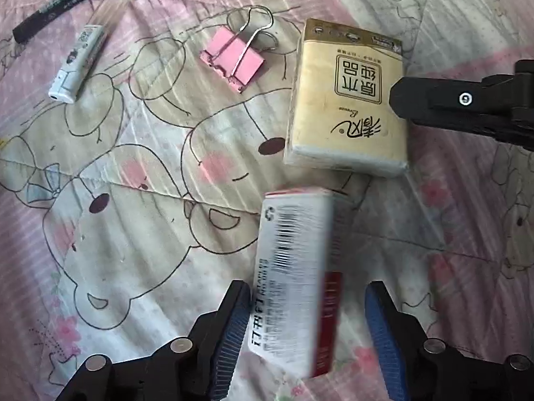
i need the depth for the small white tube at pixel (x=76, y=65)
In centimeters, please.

11.0

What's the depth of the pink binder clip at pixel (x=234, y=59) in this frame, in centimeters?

13.2

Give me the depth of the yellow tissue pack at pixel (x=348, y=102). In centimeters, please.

12.2

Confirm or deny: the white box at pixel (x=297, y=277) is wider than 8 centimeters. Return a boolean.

false

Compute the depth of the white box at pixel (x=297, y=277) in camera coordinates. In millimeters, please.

108

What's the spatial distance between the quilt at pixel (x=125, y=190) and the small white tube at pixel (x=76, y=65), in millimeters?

78

